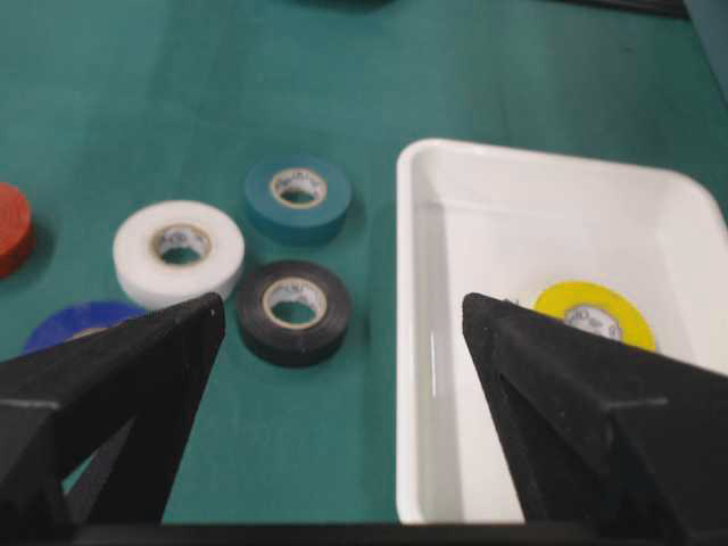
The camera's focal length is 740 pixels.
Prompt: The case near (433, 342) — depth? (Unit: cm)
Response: Maybe 44.2 cm.

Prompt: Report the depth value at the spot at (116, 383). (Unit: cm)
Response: Around 10.2 cm.

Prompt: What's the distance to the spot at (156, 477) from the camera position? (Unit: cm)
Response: 12.1 cm.

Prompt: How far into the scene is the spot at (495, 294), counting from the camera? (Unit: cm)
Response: I'd say 47.5 cm.

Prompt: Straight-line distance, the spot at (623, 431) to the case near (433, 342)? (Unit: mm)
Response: About 361 mm.

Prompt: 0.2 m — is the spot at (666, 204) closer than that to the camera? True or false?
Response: False

